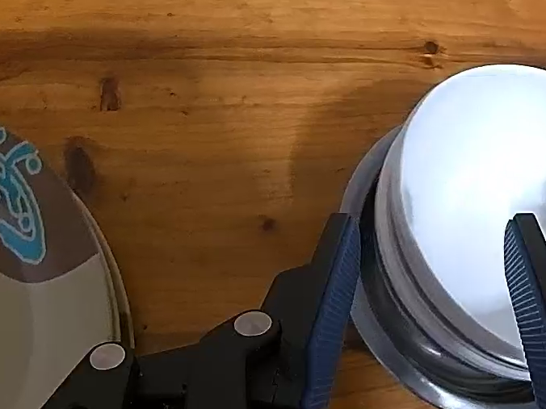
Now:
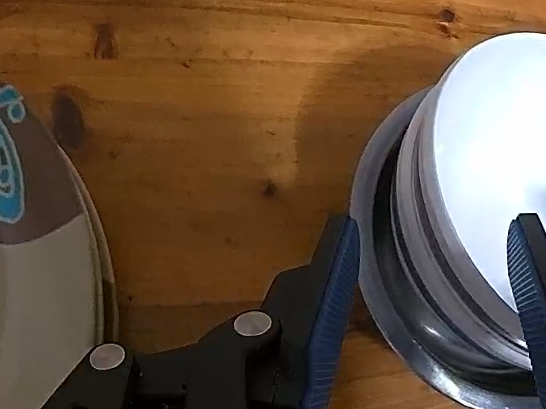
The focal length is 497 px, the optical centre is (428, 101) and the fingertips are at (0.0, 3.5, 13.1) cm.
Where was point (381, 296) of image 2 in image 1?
[364, 317]
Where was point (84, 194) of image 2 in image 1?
[98, 235]
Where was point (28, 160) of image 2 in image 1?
[46, 207]
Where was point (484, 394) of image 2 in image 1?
[476, 404]
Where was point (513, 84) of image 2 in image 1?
[479, 115]
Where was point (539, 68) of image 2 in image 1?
[509, 97]
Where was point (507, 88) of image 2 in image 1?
[473, 120]
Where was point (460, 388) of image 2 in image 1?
[453, 400]
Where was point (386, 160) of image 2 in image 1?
[367, 195]
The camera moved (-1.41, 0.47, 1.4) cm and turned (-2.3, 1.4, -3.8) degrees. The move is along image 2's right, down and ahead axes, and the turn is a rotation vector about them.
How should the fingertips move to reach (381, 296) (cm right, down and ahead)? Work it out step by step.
In image 1: (364, 317)
Lens distortion: large, but it has little effect on this depth
Corrected for the turn = (364, 317) rotated by (2.3, -1.4, 3.8) degrees = (339, 289)
Disparity in x = 339 − 381 = -42 px
Pixels from centre = 339 − 428 = -89 px
Depth = (focal length × move right − pixels from centre × move ahead) / disparity = (497 × (-1.41) − (-89) × 1.4) / (-42) = (-700.77 − (-124.6)) / (-42) = -576.17 / (-42) = 13.7 cm
Right of the camera ≈ -1.4 cm
Down from the camera ≈ 5.7 cm
Offset = (right, down, depth) − fingertips = (-1.4, 5.7, 13.7) − (0.0, 3.5, 13.1) = (-1.4, 2.2, 0.6) cm
Between the fingers? no
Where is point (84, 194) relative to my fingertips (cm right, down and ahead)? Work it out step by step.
In image 1: (98, 235)
Lens distortion: too large to triangulate
Depth by eye ≈ 12.8 cm
Right of the camera ≈ -10.9 cm
Down from the camera ≈ 3.0 cm
Offset = (right, down, depth) − fingertips = (-10.9, 3.0, 12.8) − (0.0, 3.5, 13.1) = (-10.9, -0.5, -0.3) cm
Between the fingers? no
